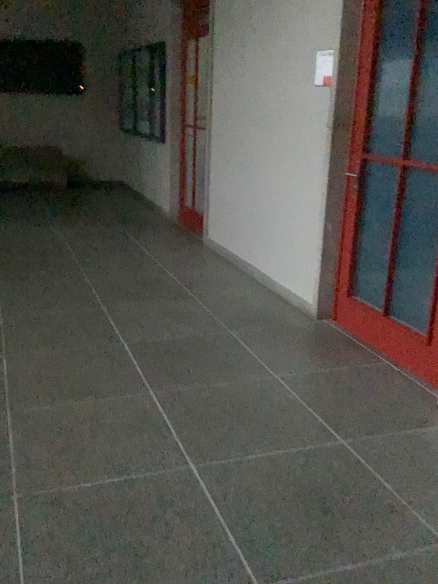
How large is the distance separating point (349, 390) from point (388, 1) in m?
2.09

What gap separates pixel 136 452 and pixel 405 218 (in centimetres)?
189

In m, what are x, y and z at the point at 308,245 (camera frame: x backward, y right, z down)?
(-4.28, 0.60, -0.32)

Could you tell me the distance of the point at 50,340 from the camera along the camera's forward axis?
3.71 metres

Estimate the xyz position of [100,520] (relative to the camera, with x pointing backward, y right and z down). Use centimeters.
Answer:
(-220, -41, 80)

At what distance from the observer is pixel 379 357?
3661 millimetres

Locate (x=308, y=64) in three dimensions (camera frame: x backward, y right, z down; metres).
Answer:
(-4.09, 0.58, -1.48)

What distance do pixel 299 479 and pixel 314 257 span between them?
77.8 inches

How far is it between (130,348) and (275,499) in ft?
5.04

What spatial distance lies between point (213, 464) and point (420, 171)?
1820mm

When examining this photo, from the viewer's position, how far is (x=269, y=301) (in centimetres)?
461

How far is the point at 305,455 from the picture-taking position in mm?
2651

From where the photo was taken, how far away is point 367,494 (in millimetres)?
2412

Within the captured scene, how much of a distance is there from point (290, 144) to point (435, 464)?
8.29 ft

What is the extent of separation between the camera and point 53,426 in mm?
2787

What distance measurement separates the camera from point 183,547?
209 cm

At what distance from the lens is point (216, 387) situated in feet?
10.6

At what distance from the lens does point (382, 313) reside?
3.69m
